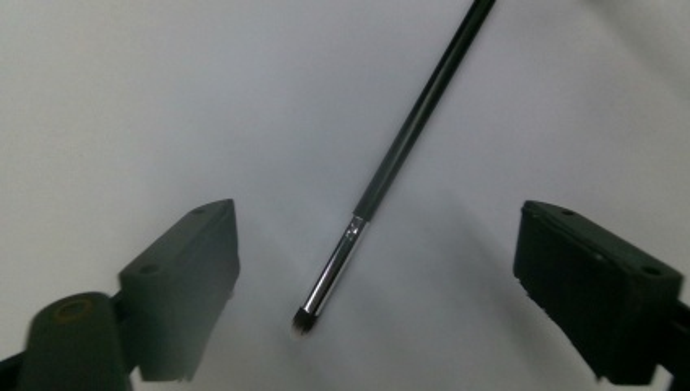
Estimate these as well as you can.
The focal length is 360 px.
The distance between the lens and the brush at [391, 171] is 13.3 cm.
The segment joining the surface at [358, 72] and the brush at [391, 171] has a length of 4.2 cm.
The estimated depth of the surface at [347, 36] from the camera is 14.0 cm.
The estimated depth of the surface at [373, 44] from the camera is 13.9 cm.
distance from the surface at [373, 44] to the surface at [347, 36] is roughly 1.1 cm
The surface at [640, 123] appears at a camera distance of 12.5 cm.
